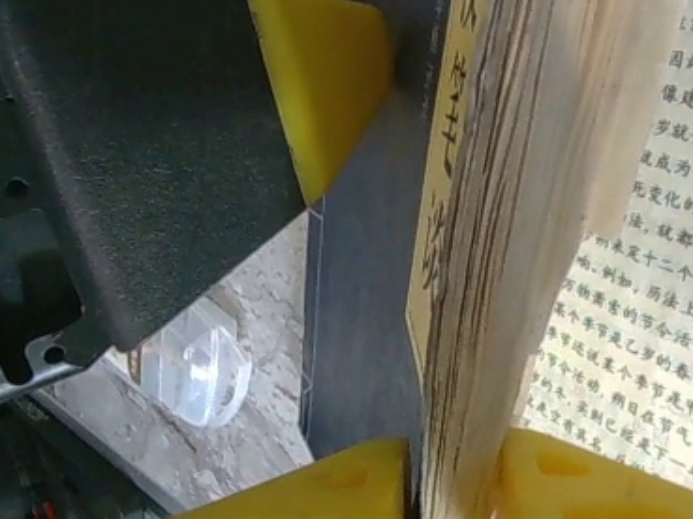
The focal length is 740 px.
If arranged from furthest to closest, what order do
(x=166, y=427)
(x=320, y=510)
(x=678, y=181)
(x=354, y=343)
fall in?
(x=166, y=427), (x=354, y=343), (x=678, y=181), (x=320, y=510)

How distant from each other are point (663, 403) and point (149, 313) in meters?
0.103

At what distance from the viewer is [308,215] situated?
0.214 meters

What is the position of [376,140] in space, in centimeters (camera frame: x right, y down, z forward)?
(0.8, -3.0, 18.4)

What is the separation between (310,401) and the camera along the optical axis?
233 millimetres

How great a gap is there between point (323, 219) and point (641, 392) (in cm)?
9.7

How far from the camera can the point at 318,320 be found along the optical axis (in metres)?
0.221

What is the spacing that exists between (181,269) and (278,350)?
0.133 m

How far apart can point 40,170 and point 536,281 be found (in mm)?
65

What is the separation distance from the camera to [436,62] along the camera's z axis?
0.164 m

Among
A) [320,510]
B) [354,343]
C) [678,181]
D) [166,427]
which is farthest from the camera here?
[166,427]

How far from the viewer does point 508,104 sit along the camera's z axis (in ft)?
0.263

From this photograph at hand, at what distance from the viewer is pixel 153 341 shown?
268mm

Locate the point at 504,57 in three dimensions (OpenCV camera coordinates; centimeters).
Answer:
(1.8, -2.3, 7.9)

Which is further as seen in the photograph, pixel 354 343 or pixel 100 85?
pixel 354 343

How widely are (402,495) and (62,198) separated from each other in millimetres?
57

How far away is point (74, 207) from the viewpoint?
100mm

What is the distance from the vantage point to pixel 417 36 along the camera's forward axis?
0.168 m

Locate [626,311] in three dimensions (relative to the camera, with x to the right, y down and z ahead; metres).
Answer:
(0.058, 0.011, 0.148)

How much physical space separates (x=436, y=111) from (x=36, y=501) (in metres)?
0.305

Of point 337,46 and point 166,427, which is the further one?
point 166,427

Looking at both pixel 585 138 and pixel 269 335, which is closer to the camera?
pixel 585 138

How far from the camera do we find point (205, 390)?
261 mm
